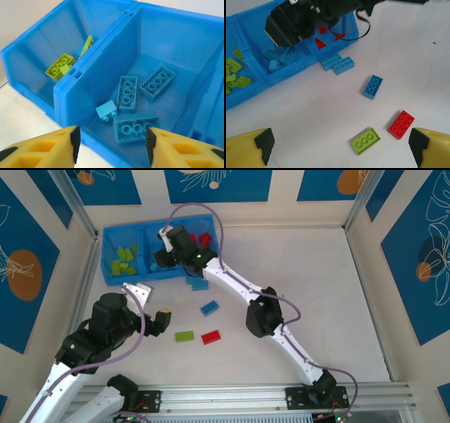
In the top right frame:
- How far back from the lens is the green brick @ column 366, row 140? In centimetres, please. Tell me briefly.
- Depth: 31.6cm.
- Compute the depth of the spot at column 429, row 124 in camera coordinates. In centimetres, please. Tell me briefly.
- Around 33.6cm.
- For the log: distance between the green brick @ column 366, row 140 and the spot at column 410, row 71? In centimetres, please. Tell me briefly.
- 25.0cm or so.
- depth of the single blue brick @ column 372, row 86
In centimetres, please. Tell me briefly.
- Approximately 38.0cm.
